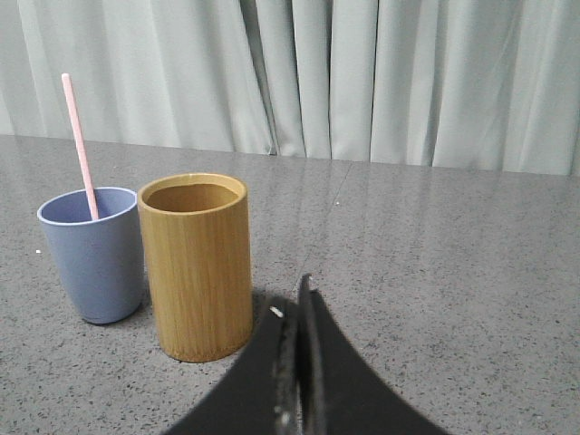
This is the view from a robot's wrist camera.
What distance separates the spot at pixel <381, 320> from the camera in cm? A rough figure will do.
40 cm

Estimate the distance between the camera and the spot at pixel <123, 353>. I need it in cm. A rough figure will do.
36 cm

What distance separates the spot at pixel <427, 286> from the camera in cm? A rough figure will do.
45 cm

